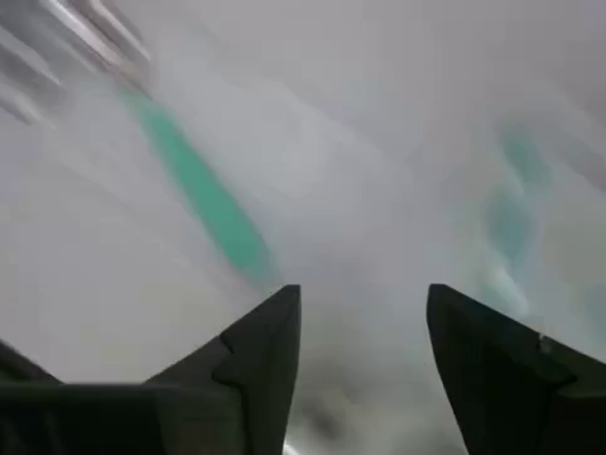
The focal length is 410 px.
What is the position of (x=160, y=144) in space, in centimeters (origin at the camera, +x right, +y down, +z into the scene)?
(-7.9, -4.7, 23.4)

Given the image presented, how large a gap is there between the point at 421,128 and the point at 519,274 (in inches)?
3.70

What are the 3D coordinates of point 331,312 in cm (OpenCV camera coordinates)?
(1.6, 4.6, 21.9)

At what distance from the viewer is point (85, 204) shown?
0.237 m

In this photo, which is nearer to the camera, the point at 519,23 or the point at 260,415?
the point at 260,415

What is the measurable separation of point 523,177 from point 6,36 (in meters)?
0.306

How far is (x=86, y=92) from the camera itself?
0.789ft

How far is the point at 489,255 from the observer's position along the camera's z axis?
0.690 feet

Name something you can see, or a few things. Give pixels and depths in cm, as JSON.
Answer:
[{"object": "blurred teal handle", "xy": [202, 190], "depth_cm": 23.0}]

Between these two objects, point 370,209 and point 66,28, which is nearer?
point 370,209

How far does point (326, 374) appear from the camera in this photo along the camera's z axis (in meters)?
0.217

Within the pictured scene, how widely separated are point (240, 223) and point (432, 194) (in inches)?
4.14

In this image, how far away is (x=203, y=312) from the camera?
226mm

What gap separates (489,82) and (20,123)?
0.874 feet

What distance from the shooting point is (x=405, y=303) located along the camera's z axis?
213 mm

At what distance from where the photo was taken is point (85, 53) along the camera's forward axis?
242mm

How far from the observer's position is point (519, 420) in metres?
0.063

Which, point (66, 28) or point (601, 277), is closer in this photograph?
point (601, 277)
